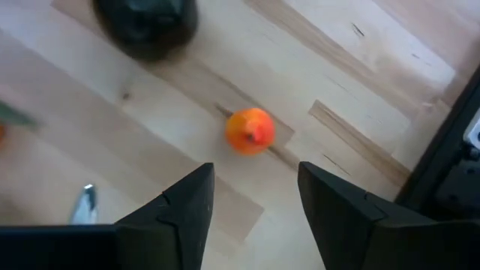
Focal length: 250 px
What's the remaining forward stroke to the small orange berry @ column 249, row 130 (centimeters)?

Along where the gripper points, the separation between its tips and the small orange berry @ column 249, row 130 is 4.1 centimeters.

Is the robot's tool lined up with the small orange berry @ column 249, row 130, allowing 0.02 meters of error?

Yes.

